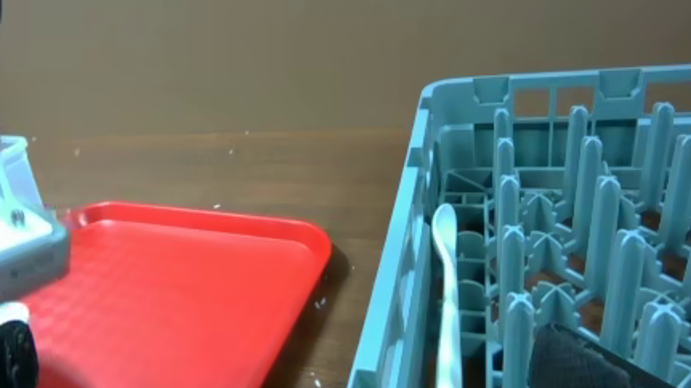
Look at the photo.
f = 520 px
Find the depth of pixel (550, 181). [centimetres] Around 45.2 cm
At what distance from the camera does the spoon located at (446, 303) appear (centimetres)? Around 30.7 cm
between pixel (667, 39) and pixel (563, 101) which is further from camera Pixel (667, 39)
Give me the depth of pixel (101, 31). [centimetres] Around 64.2 cm
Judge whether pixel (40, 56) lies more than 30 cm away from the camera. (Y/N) Y
